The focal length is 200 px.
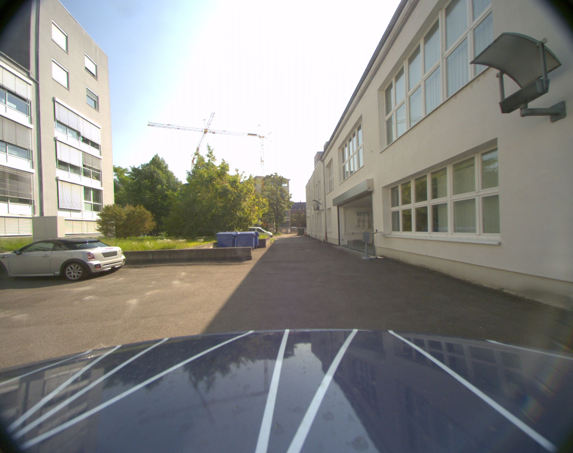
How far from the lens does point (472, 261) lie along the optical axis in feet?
15.2

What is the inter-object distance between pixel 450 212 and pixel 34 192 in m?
23.6

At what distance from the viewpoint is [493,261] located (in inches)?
165

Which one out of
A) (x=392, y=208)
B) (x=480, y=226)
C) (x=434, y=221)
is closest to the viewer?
(x=480, y=226)

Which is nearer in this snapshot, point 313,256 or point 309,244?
point 313,256

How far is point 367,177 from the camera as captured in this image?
10.2 meters

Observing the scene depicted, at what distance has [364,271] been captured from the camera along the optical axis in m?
7.00

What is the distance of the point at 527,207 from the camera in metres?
3.55

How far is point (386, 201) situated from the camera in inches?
345

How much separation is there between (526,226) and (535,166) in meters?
1.04

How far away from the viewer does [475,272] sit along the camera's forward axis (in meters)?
4.61

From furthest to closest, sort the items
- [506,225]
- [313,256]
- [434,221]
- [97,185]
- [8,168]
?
[97,185]
[8,168]
[313,256]
[434,221]
[506,225]

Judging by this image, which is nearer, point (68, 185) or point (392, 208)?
point (392, 208)

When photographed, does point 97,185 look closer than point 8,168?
No

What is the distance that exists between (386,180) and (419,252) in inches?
133

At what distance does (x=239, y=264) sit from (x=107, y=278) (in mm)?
4726

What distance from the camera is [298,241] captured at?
2415 centimetres

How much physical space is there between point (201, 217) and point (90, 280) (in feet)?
34.7

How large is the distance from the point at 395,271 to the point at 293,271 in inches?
157

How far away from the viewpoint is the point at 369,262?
837 cm

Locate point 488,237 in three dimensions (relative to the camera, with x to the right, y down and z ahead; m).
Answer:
(4.87, 0.20, 4.89)

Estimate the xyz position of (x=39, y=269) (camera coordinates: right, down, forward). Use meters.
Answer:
(-7.82, 1.30, 6.35)

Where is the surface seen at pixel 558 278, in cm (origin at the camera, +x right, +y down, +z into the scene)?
(426, 77, 316)
